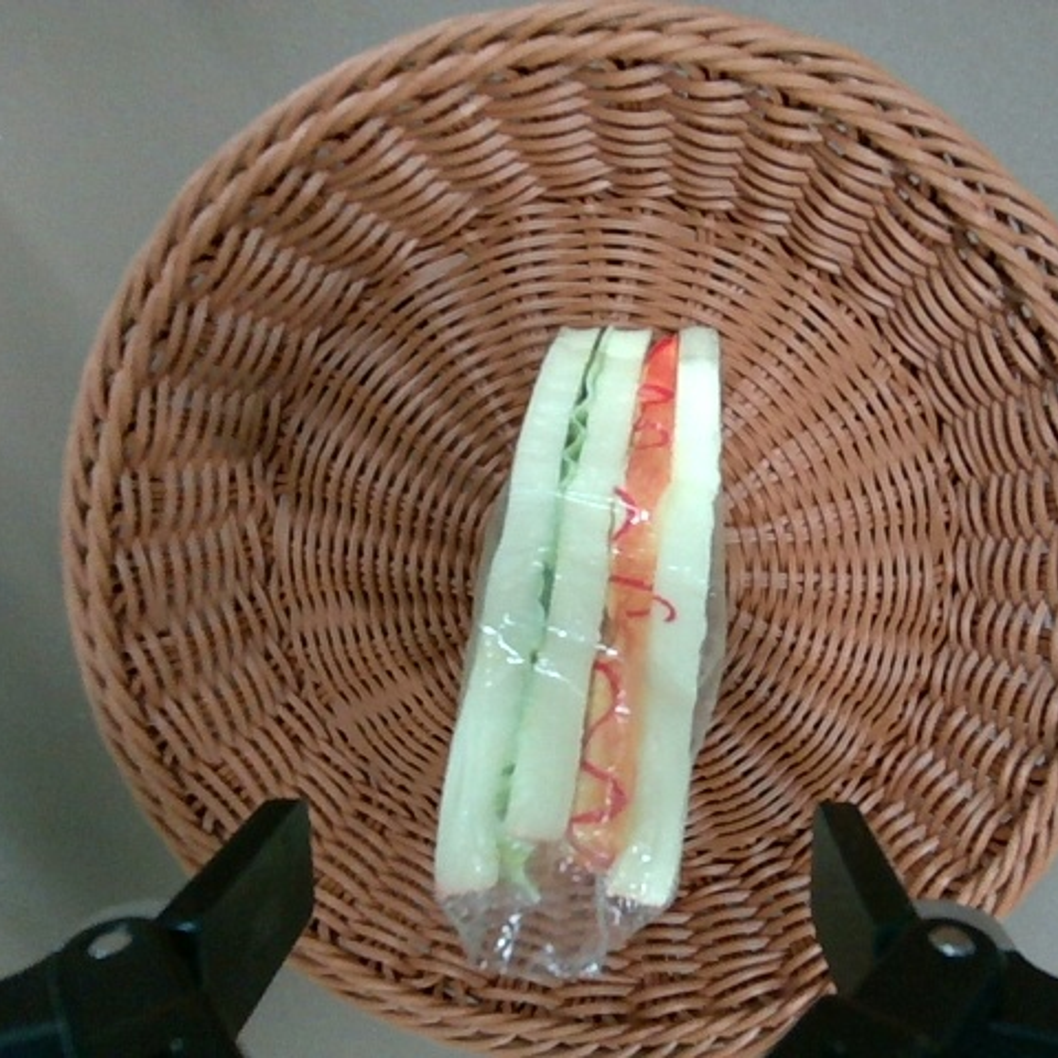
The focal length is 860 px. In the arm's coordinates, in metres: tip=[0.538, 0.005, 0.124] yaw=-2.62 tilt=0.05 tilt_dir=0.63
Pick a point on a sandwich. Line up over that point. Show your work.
Sandwich: pixel (580, 686)
Where the gripper would land: (568, 814)
Gap right in the picture ~ 0.002 m
Gap up in the picture ~ 0.020 m
Picture right, in the arm's axes = (cos(yaw), sin(yaw)) = (cos(-2.62), sin(-2.62)) = (-0.867, -0.498)
Picture up, in the arm's axes = (-sin(yaw), cos(yaw)) = (0.498, -0.867)
Move = gap right * picture right + gap up * picture up = 0.002 * (-0.867, -0.498) + 0.020 * (0.498, -0.867) = (0.008, -0.018) m
Goal = tip + move = (0.538, 0.005) + (0.008, -0.018) = (0.546, -0.013) m
Length of the move = sqrt(0.008**2 + (-0.018)**2) = 0.01970 m
Already lined up (within 0.02 m)? 0.01970 < 0.02, so yes
